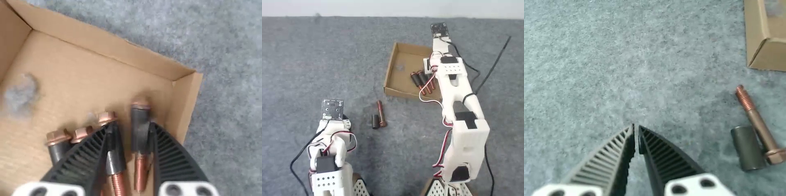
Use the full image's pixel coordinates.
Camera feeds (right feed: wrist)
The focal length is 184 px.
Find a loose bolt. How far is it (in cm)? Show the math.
Position in the image: (756, 122)
Endpoints: (747, 92), (780, 163)
Size in pixels = √((780 − 747)² + (163 − 92)²) = 78 px
Real size ≈ 6.5 cm
Distance from the camera = focal length × real size ÷ size in pixels = 184 × 6.5 ÷ 78 = 15.3 cm
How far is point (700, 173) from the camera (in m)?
0.08
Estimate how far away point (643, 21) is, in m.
0.22
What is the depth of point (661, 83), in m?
0.19
